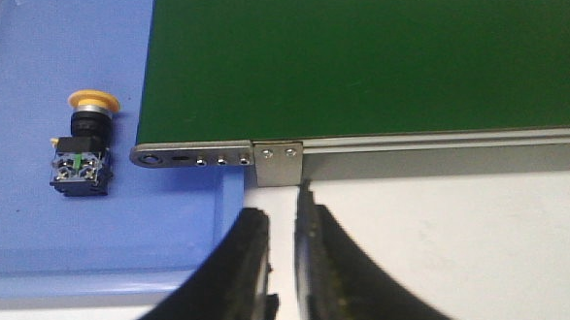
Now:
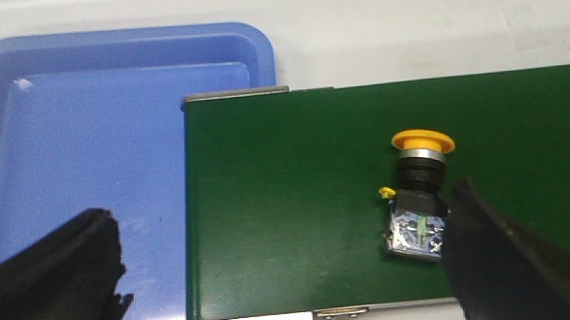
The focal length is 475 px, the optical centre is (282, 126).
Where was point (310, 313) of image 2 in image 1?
[246, 141]
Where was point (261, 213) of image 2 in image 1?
[213, 67]
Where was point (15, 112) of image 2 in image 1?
[7, 10]
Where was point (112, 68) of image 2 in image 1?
out of view
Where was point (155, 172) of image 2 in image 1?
[127, 62]
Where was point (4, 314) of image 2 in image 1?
on the gripper
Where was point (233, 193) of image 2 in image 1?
[190, 51]
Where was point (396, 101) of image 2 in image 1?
out of view
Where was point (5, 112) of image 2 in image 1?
out of view
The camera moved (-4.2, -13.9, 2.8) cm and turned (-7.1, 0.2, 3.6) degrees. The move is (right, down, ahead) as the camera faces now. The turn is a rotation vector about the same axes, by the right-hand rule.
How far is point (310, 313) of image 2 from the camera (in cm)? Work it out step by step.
In image 1: (246, 141)
Lens distortion: small
With the camera's turn undone = (246, 141) rotated by (7.1, -0.2, -3.6) degrees = (243, 84)
Shift in y = 84 - 313 = -229 px
Pixels from centre = 84 - 126 = -42 px
Depth = (focal length · move down - pixels from centre · move ahead) / shift = (475 · (-13.9) - (-42) · 2.8) / (-229) = (-6602.5 - (-117.6)) / (-229) = -6484.9 / (-229) = 28.3 cm
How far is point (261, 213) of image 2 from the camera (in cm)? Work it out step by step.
In image 1: (213, 67)
Lens distortion: small
With the camera's turn undone = (213, 67) rotated by (7.1, -0.2, -3.6) degrees = (204, 11)
Shift in y = 11 - 213 = -202 px
Pixels from centre = 11 - 126 = -115 px
Depth = (focal length · move down - pixels from centre · move ahead) / shift = (475 · (-13.9) - (-115) · 2.8) / (-202) = (-6602.5 - (-322)) / (-202) = -6280.5 / (-202) = 31.1 cm
